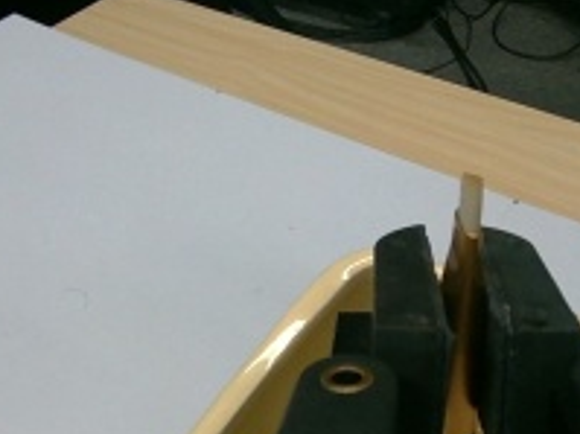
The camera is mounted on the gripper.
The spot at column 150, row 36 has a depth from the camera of 20.0in.
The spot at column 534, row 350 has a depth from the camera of 2.8in.
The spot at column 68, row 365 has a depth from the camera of 11.0in.
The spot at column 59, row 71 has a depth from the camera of 17.6in.
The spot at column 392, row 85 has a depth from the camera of 16.8in.
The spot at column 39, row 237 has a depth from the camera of 13.3in.
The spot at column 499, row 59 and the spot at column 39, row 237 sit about 55.5in from each other.
